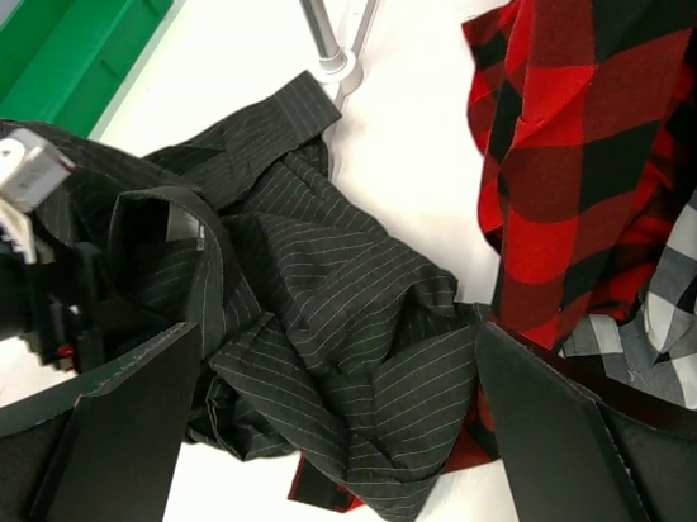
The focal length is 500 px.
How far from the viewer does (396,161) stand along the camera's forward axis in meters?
0.530

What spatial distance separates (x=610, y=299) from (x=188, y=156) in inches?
18.26

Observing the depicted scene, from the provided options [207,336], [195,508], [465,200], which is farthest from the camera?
[465,200]

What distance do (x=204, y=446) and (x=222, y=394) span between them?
0.070m

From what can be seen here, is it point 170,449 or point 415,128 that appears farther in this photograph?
point 415,128

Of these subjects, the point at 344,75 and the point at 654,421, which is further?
the point at 344,75

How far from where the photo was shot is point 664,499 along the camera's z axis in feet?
0.209

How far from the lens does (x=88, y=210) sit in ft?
1.437

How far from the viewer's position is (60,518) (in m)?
0.076

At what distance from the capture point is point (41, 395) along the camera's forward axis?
0.298ft

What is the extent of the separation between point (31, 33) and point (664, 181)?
92.3cm

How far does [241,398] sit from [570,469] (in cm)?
37.1

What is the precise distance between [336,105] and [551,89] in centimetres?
41.3

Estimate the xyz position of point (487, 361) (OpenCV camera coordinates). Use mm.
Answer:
(40, 29, 142)

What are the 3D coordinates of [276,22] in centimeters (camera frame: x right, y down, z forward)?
(-9.9, -32.8, 68.2)

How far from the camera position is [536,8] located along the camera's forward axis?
0.575 feet

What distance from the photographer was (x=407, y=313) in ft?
1.303

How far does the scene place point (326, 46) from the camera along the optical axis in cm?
54.7

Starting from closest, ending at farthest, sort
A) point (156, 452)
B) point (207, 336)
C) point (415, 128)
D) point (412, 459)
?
point (156, 452)
point (412, 459)
point (207, 336)
point (415, 128)

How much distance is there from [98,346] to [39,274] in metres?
0.058

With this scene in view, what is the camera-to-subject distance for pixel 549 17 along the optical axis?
0.172 meters

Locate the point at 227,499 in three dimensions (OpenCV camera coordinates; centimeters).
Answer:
(-10.6, 20.9, 42.7)

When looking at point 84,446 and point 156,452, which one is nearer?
point 84,446
